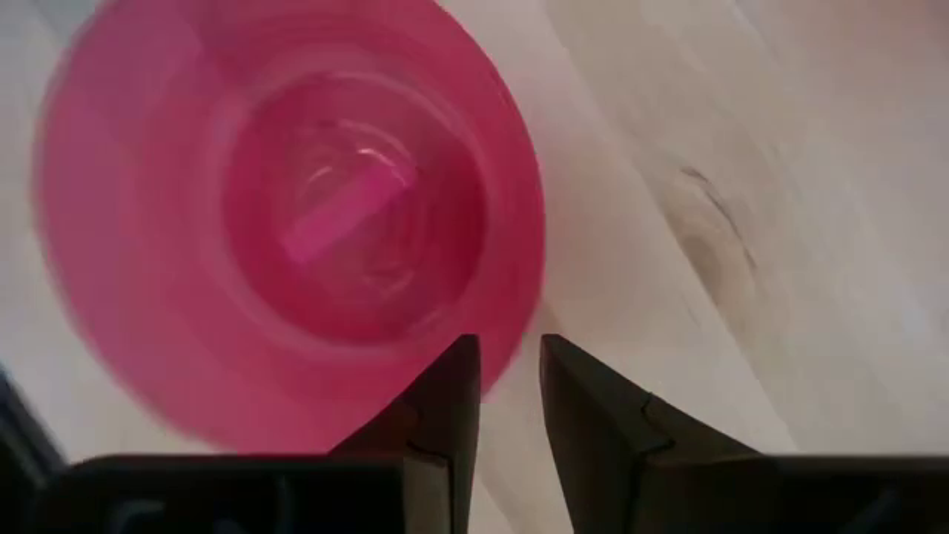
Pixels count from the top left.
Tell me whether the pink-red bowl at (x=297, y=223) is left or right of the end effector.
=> left
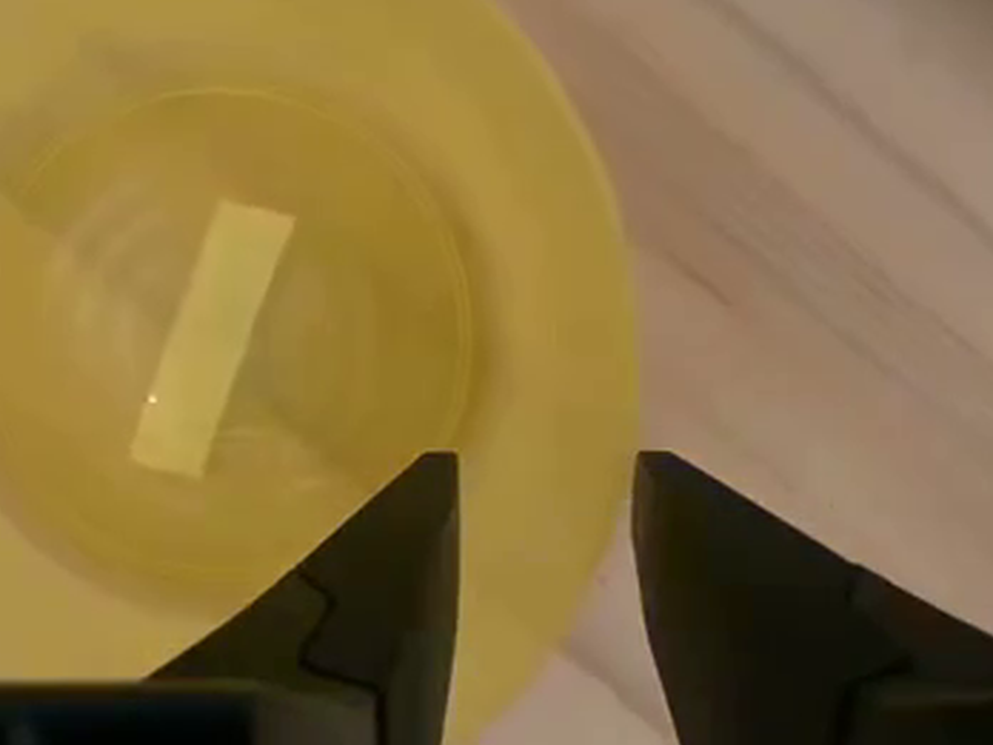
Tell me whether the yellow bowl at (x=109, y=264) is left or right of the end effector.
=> left
